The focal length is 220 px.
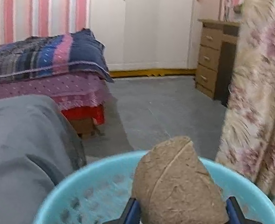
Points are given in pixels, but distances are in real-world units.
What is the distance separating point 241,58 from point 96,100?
2.464 feet

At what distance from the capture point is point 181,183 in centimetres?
10.2

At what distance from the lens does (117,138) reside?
1.34m

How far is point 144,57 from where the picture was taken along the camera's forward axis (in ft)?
8.47

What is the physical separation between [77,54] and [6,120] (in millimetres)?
792

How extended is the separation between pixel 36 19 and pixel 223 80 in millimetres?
2490

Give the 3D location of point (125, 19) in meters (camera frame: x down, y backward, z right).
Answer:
(-1.036, -2.357, -0.170)

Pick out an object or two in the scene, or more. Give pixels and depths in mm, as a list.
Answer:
- brown cardboard roll (178,199): 100 mm
- open basket (64,195): 227 mm

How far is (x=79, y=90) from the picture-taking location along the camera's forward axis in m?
1.14

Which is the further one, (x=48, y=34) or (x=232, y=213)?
(x=48, y=34)

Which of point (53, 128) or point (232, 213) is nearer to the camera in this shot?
point (232, 213)

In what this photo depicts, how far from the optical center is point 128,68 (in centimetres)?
259.1

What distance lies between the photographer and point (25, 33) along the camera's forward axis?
266.2cm

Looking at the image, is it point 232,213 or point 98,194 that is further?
point 98,194

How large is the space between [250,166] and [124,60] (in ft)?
6.95

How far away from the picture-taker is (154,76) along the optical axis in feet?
8.68

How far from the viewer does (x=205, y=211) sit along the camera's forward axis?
0.09 meters

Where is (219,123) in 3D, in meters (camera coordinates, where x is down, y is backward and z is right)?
(0.072, -1.523, 0.585)
